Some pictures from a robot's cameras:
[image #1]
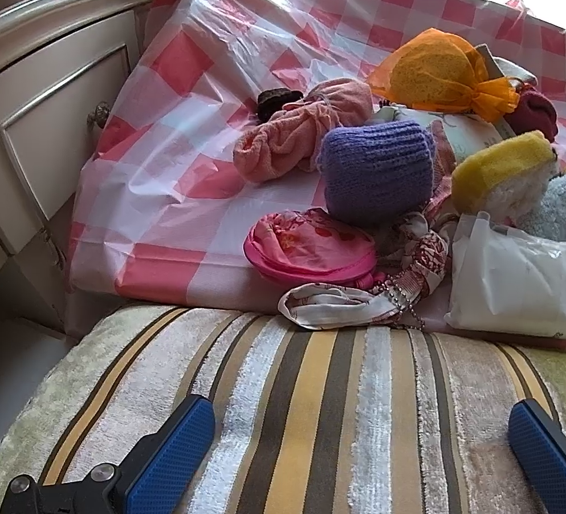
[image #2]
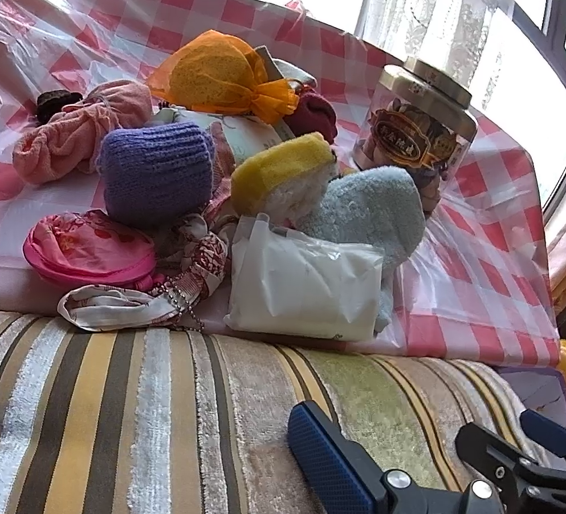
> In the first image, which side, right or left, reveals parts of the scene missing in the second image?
left
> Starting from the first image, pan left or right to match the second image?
right
